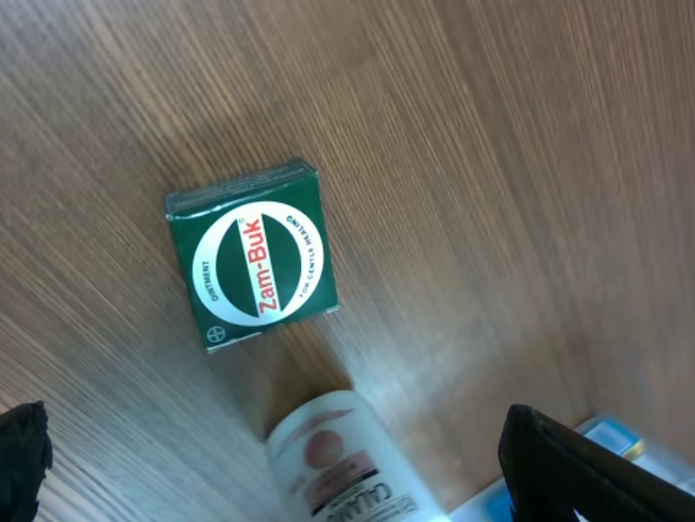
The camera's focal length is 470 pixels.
1. how far to strafe and how far to raise or lower to aim at the green box at [249, 231]
Measure in millimetres.
Left 11 mm, up 1 mm
